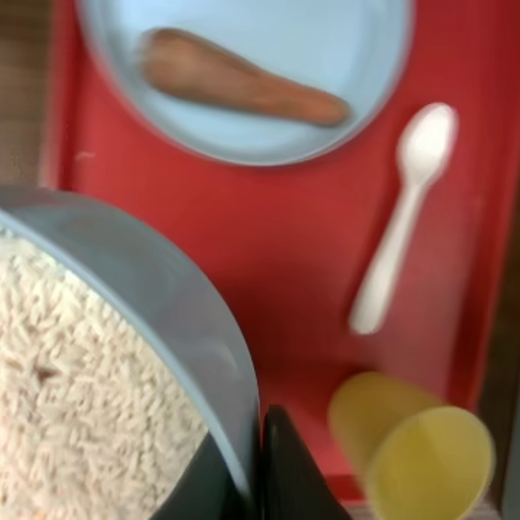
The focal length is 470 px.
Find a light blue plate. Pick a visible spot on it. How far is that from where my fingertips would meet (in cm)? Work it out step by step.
Where the fingertips would meet: at (252, 427), depth ≈ 9.5 cm
Light blue plate: at (332, 44), depth ≈ 28.9 cm
Ahead = object depth − fingertip depth = 28.9 − 9.5 = 19.4 cm
Right of the fingertips ≈ 4.8 cm
Down from the fingertips ≈ -16.9 cm
Straight-line distance = √(ahead² + right² + down²) = √(19.4² + 4.8² + (-16.9)²) = 26.2 cm
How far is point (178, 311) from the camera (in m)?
0.086
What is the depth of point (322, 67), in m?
0.290
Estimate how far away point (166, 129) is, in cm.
26.6
